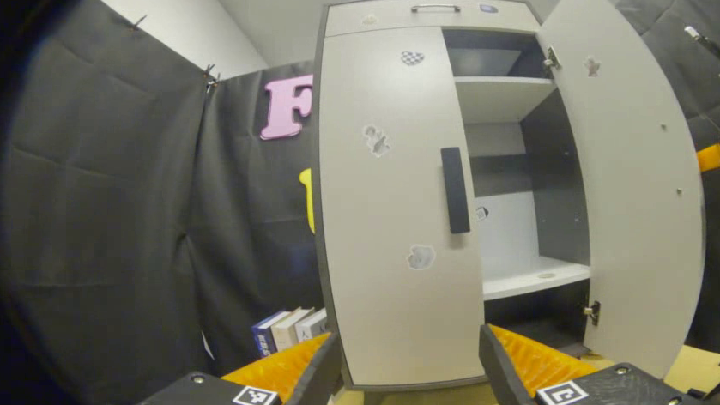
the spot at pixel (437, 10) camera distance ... 46.9 centimeters
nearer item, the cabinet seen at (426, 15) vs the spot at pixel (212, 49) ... the cabinet seen at (426, 15)
